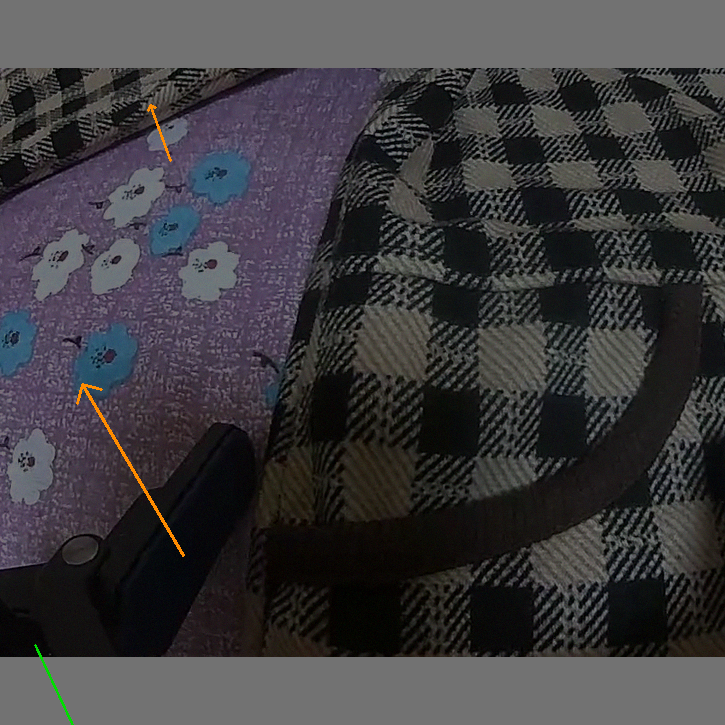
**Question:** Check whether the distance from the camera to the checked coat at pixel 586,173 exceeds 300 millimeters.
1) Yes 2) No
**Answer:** 2) No

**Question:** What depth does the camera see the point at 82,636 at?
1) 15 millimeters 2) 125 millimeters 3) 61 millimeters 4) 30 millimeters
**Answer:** 3) 61 millimeters

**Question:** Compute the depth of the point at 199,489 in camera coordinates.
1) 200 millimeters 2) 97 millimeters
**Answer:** 2) 97 millimeters

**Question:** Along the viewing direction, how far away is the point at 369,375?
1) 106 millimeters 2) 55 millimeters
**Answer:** 1) 106 millimeters

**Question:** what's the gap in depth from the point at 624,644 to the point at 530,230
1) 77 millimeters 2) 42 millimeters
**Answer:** 2) 42 millimeters

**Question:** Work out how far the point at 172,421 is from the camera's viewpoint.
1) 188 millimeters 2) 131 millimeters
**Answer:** 2) 131 millimeters

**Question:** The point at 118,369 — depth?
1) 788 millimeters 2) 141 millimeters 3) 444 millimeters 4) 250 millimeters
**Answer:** 2) 141 millimeters

